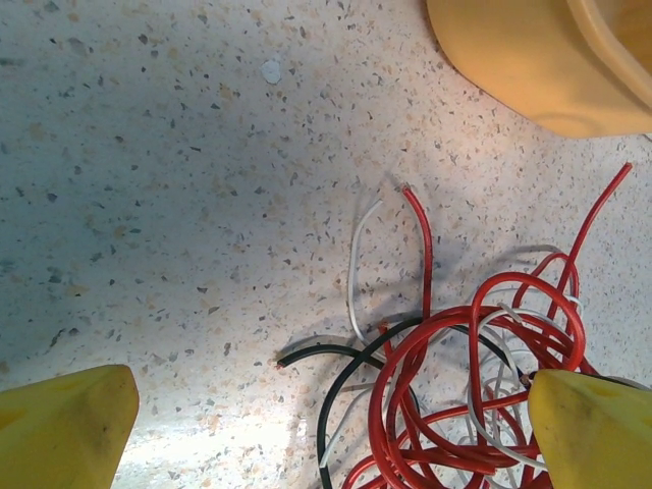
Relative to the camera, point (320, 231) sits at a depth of 0.147 m.
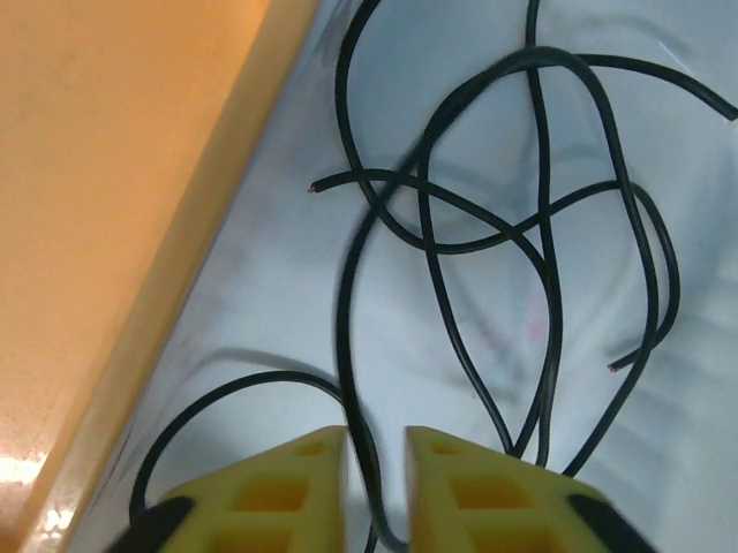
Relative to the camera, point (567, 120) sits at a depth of 0.140 m.
